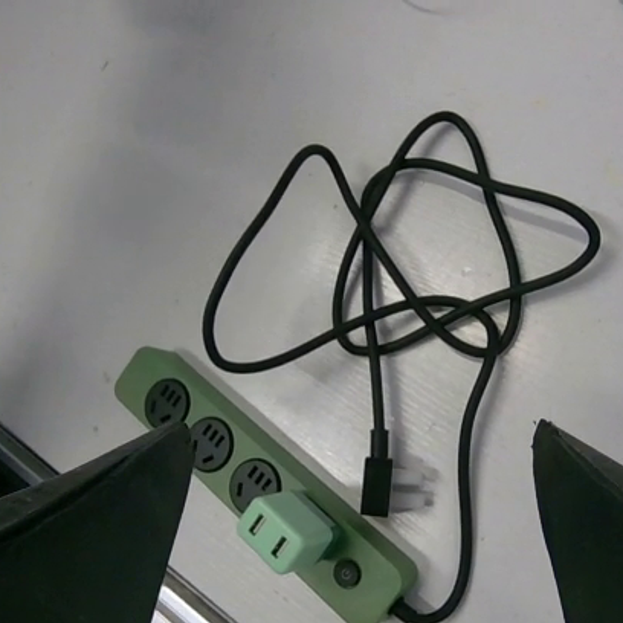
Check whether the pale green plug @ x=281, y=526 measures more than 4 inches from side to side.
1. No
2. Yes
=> 1. No
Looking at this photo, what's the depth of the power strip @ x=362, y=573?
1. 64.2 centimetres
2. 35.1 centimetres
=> 2. 35.1 centimetres
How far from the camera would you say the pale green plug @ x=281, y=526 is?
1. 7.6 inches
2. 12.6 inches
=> 2. 12.6 inches
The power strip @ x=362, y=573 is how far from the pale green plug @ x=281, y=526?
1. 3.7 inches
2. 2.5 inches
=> 2. 2.5 inches
